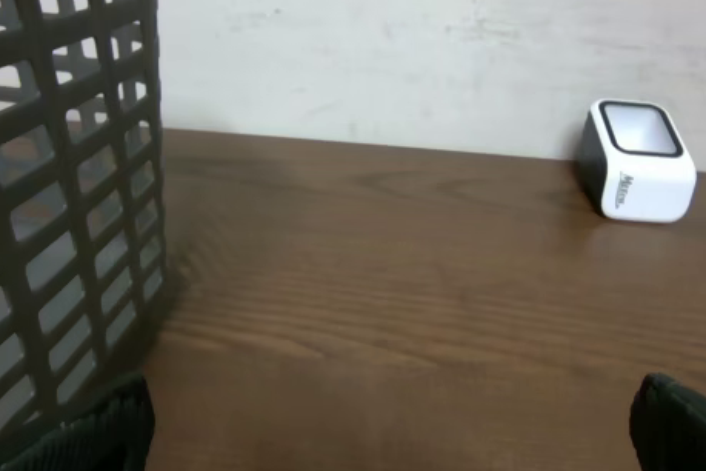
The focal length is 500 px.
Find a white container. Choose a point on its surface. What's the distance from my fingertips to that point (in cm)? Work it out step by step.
Where the fingertips would meet: at (386, 400), depth ~ 9.5 cm
White container: at (631, 159), depth ~ 47.2 cm
Forward = object depth - fingertip depth = 47.2 - 9.5 = 37.7 cm
Right of the fingertips ~ 22.9 cm
Down from the fingertips ~ -9.5 cm
Total distance = sqrt(forward**2 + right**2 + down**2) = sqrt(37.7**2 + 22.9**2 + (-9.5)**2) = 45.1 cm
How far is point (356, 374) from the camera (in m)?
0.309
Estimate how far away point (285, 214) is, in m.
0.464
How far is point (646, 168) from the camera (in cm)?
47.0
